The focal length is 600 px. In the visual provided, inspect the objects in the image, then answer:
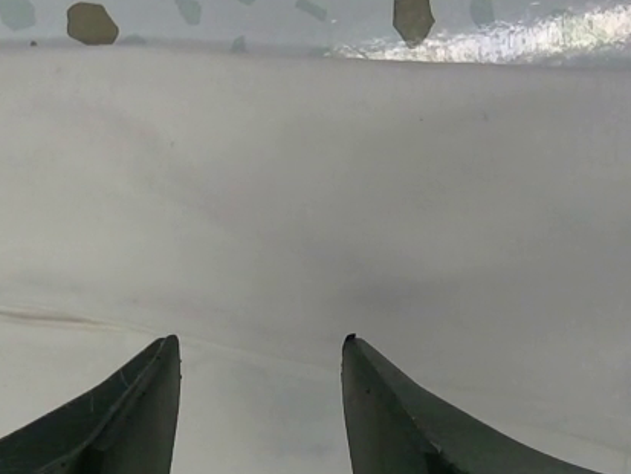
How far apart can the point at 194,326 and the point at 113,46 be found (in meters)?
0.107

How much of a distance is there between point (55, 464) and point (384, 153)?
15.6cm

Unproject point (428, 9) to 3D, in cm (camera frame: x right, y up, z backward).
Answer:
(3.4, 7.0, -19.4)

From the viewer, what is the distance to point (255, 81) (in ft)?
0.680

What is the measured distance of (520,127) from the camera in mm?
193

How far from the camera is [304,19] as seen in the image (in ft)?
0.659

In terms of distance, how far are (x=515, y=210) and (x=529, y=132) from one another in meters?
0.024

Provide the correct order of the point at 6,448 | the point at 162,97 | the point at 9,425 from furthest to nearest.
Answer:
the point at 9,425
the point at 162,97
the point at 6,448

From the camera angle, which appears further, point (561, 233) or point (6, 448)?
point (561, 233)

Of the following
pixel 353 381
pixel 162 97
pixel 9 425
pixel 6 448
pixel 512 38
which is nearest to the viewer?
pixel 6 448

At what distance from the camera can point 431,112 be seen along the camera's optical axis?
7.80 inches

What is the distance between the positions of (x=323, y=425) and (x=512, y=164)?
11.5 centimetres

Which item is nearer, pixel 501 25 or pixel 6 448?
pixel 6 448

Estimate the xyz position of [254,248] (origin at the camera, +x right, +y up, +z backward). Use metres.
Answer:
(-0.022, -0.004, -0.218)

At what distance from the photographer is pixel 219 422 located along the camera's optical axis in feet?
0.769

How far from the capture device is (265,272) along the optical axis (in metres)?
0.219

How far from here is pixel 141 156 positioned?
219mm

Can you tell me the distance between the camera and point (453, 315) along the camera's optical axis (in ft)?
0.685

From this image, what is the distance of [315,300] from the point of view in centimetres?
21.7

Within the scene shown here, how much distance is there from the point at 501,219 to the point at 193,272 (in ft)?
0.362

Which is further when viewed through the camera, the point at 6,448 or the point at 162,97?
the point at 162,97

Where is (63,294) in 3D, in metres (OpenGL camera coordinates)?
(-0.103, -0.023, -0.237)
